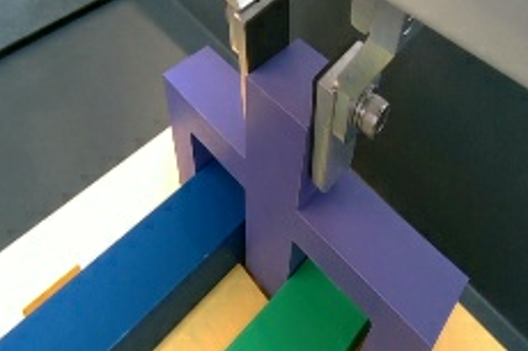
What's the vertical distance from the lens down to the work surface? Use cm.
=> about 24 centimeters
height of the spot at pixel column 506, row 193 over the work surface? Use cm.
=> about 6 centimeters
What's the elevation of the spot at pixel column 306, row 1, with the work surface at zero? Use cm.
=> about 8 centimeters
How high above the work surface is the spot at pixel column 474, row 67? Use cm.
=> about 10 centimeters
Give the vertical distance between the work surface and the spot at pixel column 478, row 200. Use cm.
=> about 4 centimeters
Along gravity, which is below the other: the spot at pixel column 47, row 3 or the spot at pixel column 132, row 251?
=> the spot at pixel column 47, row 3
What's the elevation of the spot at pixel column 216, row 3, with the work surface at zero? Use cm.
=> about 3 centimeters
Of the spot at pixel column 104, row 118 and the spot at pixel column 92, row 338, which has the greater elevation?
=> the spot at pixel column 92, row 338
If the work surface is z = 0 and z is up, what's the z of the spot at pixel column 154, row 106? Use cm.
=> about 0 centimeters
